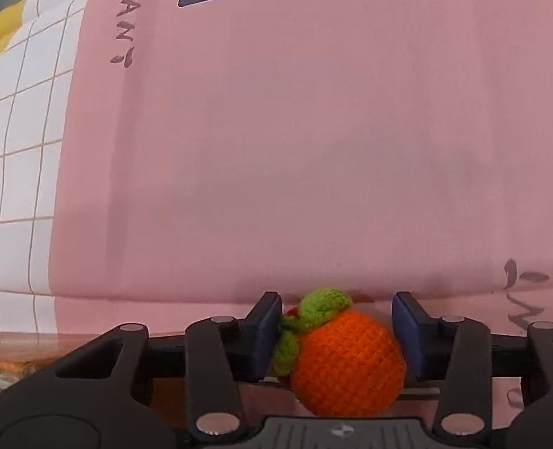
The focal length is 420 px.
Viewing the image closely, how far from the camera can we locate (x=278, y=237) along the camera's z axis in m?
0.17

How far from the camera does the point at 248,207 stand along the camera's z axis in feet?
0.57

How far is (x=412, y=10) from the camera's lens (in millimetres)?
162

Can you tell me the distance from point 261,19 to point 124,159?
0.10 m

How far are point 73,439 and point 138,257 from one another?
0.13 metres

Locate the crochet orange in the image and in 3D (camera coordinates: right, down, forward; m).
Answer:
(349, 367), at (0.020, 0.042, 0.116)

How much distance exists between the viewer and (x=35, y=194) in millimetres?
218

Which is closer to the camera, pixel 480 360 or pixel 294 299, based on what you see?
pixel 480 360

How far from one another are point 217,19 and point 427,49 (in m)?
0.10

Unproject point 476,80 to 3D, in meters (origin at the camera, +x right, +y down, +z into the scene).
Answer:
(0.081, -0.060, 0.151)

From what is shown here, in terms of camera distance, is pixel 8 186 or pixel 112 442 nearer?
pixel 112 442

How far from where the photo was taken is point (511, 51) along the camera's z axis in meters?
0.15

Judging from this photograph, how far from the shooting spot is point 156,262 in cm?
18.3

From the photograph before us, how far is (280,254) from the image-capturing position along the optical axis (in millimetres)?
166

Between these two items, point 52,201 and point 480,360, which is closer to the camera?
point 480,360

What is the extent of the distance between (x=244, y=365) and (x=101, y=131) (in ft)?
0.52

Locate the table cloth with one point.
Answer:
(328, 121)

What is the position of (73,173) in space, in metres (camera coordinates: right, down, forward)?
(-0.112, -0.026, 0.208)

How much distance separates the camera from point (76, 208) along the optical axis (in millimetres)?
203
